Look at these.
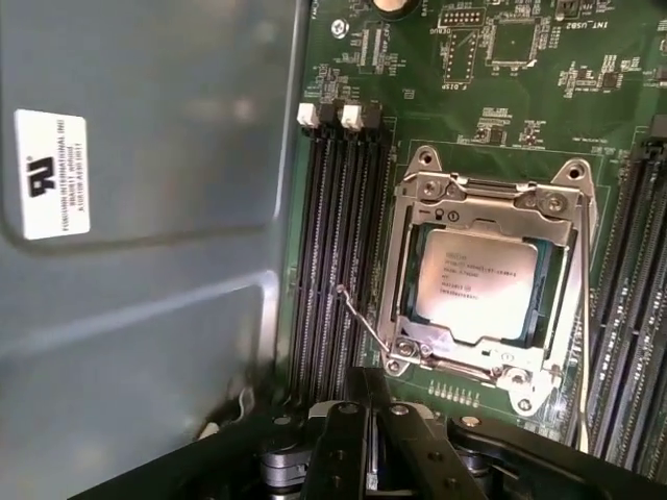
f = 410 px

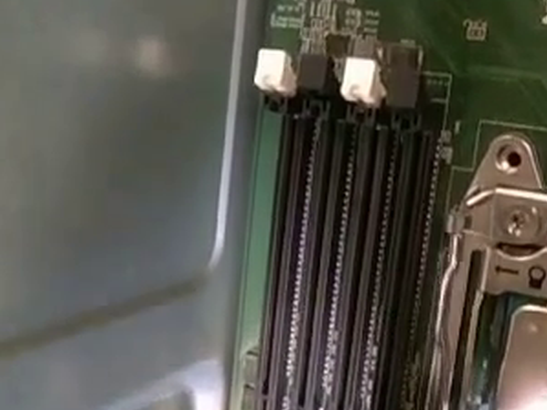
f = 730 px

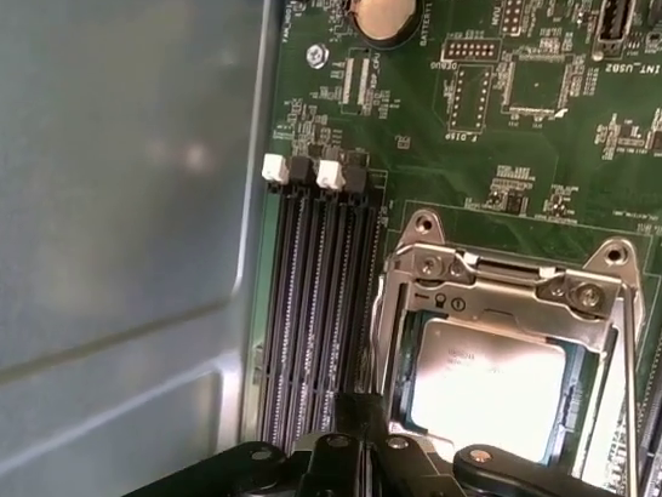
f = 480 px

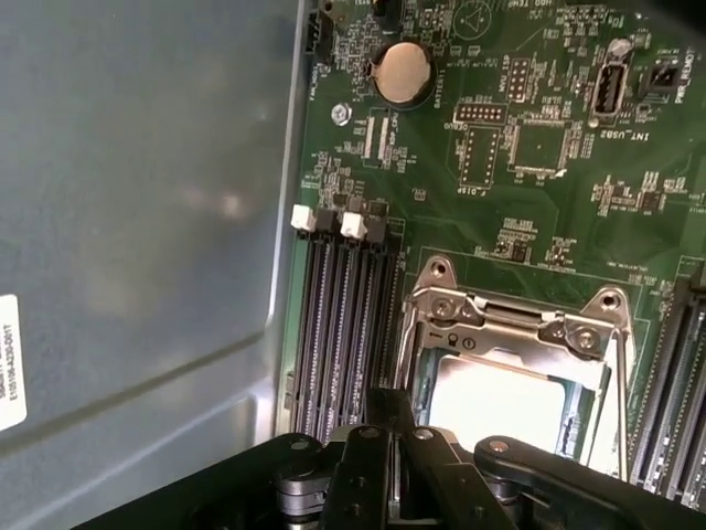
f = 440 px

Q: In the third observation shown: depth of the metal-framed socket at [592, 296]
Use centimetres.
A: 13.6cm
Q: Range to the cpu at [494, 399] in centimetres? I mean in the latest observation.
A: 14.8cm
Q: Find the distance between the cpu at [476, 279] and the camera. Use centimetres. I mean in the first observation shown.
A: 16.2cm
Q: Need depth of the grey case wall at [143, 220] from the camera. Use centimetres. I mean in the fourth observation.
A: 11.6cm
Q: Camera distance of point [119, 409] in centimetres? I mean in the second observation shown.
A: 15.8cm
